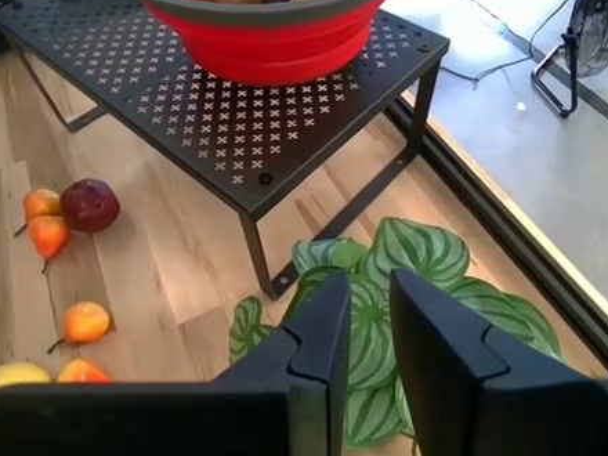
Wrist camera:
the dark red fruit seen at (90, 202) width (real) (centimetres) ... 4.5
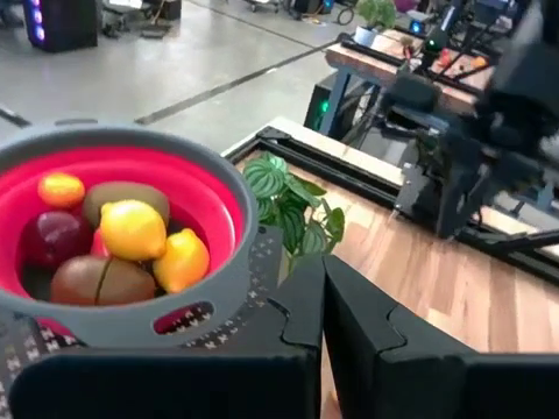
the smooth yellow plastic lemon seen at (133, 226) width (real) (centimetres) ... 4.4
